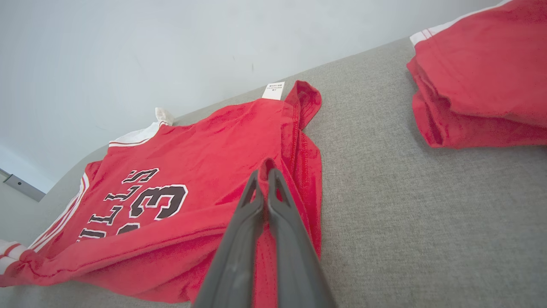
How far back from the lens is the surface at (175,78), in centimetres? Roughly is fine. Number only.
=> 56
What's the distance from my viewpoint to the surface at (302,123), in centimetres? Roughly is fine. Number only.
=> 24
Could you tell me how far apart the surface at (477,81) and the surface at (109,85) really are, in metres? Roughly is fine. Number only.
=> 0.79
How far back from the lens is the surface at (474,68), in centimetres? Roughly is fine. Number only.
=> 13
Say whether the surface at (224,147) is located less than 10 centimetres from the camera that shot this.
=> No
